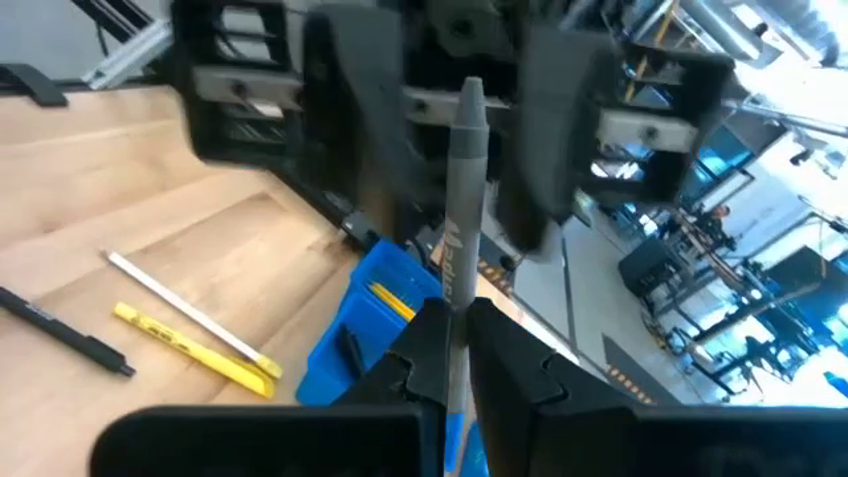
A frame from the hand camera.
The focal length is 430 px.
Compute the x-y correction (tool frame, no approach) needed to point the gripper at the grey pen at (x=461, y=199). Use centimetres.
0.2 to the left, then 3.2 up
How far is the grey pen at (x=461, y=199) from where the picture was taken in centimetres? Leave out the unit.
9.1
